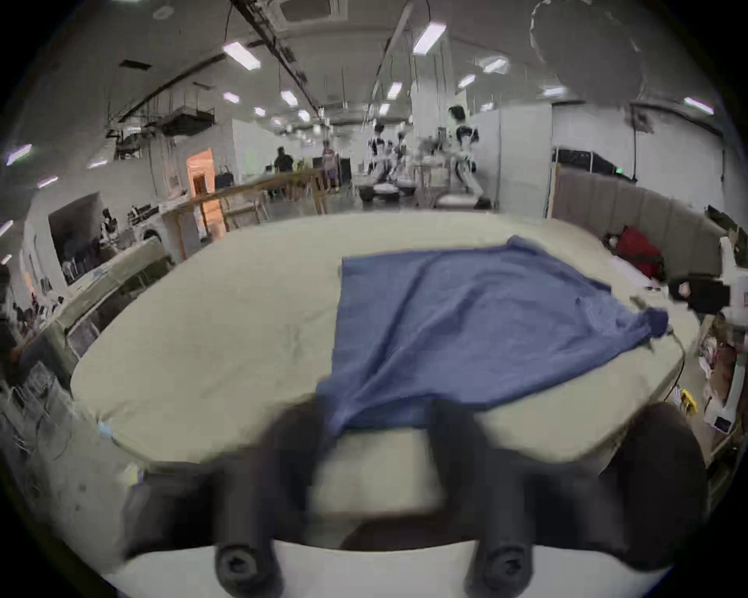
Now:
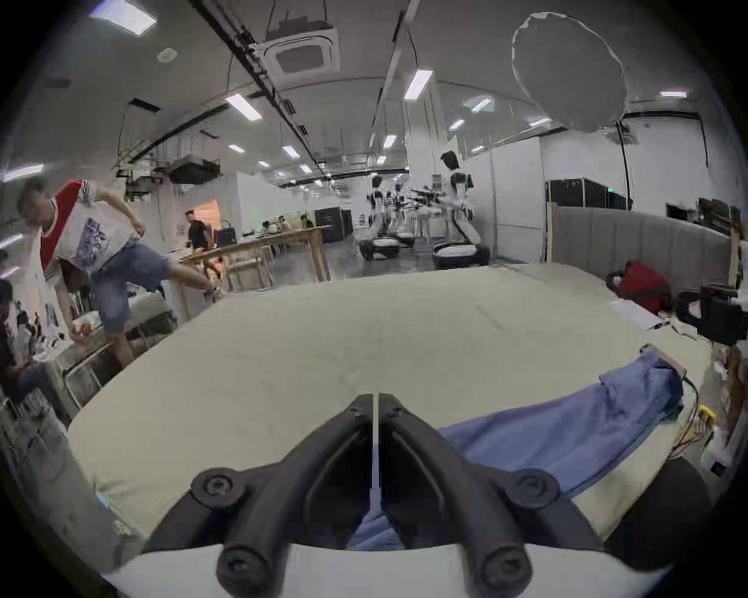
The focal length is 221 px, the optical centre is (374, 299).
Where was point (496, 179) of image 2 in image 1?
[502, 137]
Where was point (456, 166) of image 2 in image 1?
[463, 119]
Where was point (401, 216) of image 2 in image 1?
[403, 165]
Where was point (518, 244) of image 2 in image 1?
[519, 201]
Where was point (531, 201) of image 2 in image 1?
[536, 161]
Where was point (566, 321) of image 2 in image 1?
[560, 260]
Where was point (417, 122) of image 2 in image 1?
[425, 74]
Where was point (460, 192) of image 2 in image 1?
[465, 144]
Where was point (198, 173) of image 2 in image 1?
[192, 124]
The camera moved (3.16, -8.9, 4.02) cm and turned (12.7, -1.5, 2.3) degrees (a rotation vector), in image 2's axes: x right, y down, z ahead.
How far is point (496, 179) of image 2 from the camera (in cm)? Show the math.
In image 1: (502, 137)
Lens distortion: too large to triangulate
Depth: about 273.4 cm
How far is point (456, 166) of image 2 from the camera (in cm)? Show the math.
In image 1: (463, 119)
Lens distortion: too large to triangulate
Depth: about 222.9 cm
